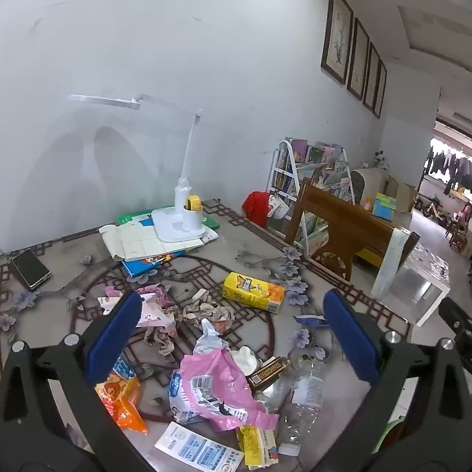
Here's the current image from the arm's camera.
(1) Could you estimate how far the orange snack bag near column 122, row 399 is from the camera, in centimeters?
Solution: 21.8 cm
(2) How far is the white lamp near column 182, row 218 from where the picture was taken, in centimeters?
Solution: 64.2 cm
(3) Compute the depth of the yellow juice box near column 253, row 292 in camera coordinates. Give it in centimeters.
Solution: 47.1 cm
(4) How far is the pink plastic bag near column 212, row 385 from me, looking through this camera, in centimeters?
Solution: 22.7 cm
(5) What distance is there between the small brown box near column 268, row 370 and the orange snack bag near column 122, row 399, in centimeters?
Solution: 22.8 cm
